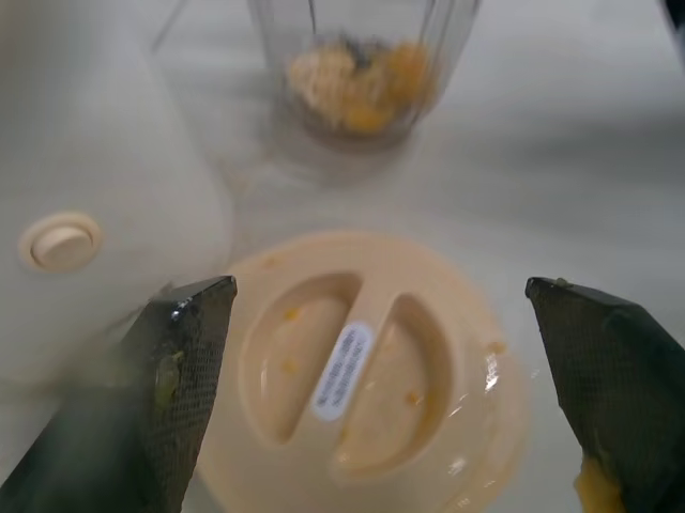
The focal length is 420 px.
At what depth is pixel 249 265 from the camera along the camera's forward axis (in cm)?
18.8

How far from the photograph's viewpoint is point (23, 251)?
11.8 cm

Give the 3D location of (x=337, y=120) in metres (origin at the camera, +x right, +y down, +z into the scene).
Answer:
(-0.001, -0.070, 0.217)

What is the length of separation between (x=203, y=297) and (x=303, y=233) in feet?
0.476

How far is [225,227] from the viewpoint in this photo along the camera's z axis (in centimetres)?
22.4

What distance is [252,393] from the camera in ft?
0.517

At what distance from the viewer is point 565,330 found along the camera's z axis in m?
0.082

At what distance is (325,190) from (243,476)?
0.150 metres

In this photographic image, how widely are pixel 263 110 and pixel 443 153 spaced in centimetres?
11.6

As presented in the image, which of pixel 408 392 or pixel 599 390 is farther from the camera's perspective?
pixel 408 392

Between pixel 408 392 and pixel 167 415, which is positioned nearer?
pixel 167 415

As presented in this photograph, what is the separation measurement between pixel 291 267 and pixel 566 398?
0.412 feet

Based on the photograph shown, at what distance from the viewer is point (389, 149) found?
253 millimetres

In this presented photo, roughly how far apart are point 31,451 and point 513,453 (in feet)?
0.482

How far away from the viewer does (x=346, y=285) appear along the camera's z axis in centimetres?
18.2

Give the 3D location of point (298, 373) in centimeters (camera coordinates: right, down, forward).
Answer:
(-1.6, 4.6, 16.3)

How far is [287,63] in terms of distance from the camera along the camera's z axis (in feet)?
0.618

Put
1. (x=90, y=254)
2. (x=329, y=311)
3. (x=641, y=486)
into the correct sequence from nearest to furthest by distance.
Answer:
(x=641, y=486) → (x=90, y=254) → (x=329, y=311)

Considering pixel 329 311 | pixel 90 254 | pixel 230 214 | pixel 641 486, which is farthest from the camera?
pixel 230 214

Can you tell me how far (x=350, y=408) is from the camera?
0.502 feet

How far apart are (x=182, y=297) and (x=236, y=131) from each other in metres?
0.207

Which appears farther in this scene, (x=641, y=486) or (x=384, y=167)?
(x=384, y=167)

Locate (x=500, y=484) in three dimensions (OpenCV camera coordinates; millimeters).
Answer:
(55, 78, 142)
